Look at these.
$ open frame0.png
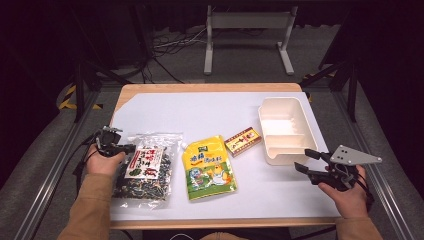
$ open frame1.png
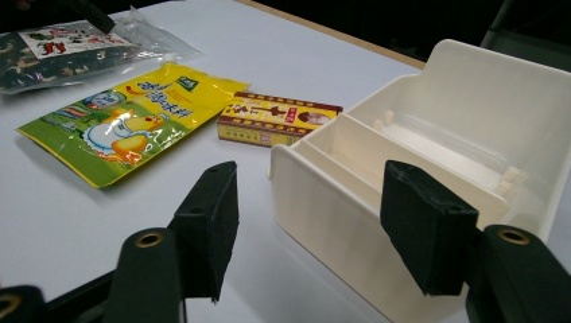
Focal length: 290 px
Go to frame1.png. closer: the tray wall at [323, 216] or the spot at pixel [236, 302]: The tray wall at [323, 216]
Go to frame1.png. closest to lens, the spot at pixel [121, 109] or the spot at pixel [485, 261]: The spot at pixel [485, 261]
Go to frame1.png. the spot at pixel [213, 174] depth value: 91mm
